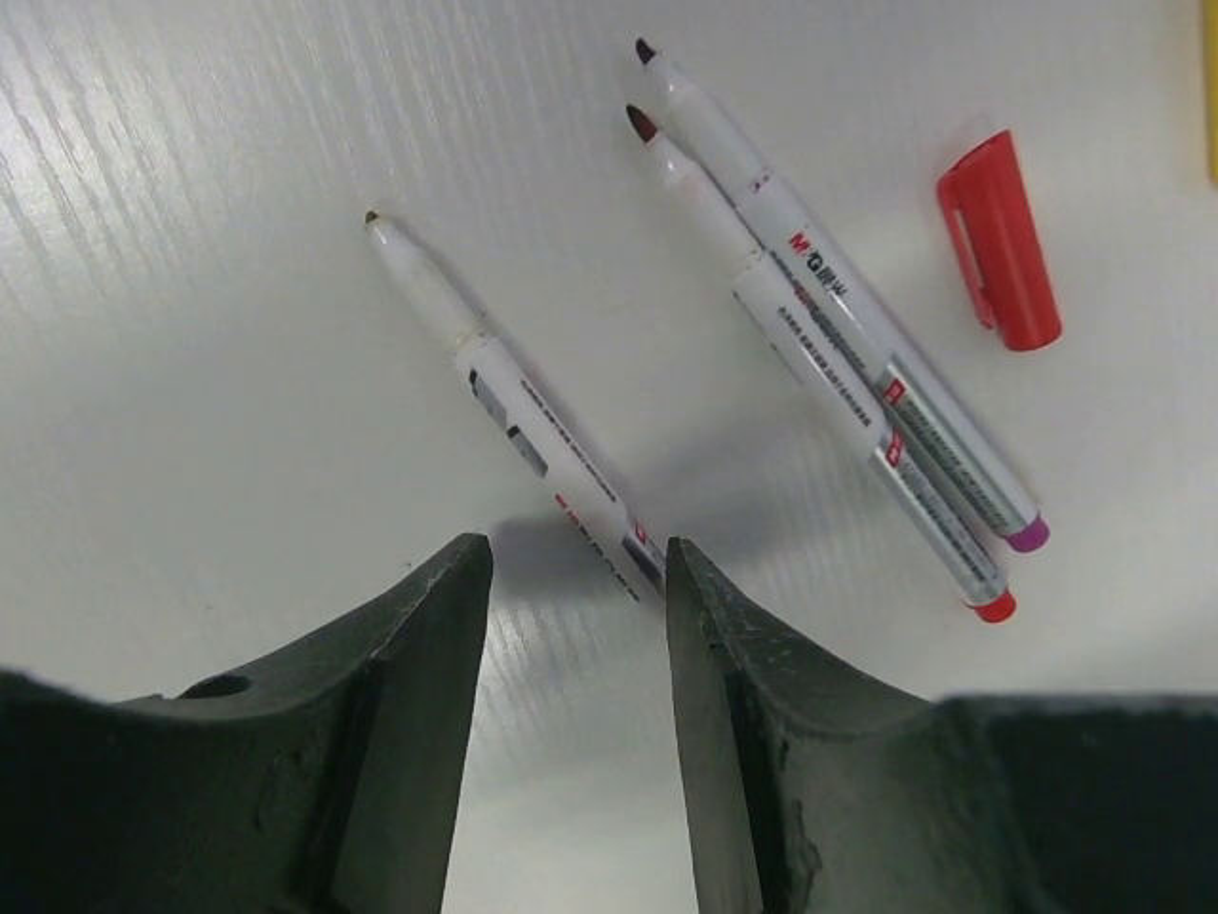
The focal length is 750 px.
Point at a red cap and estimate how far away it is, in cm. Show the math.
Position in the image: (982, 200)
Opposite edges: (970, 152), (1023, 351)
Span in the image = √((1023 - 970)² + (351 - 152)²) = 206 px
Actual span ≈ 4.1 cm
Depth = focal length × actual span / span in the image = 750 × 4.1 / 206 = 14.9 cm
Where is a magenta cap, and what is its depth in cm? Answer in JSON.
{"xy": [1034, 534], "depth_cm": 16.0}
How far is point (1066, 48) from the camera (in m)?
0.140
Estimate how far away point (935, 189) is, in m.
0.145
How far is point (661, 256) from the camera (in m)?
0.143
